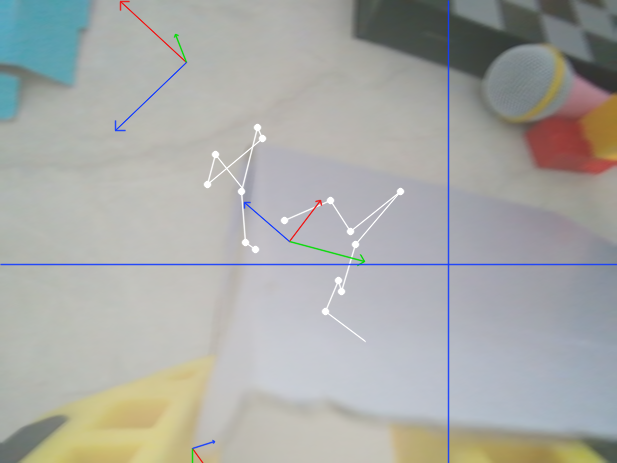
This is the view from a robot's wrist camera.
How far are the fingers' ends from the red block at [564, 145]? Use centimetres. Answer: 27.2cm.
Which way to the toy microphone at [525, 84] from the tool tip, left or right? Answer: Right.
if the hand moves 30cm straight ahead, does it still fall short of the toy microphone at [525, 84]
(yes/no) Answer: No.
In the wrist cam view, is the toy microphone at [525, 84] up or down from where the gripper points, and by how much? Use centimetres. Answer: 5.1cm up.
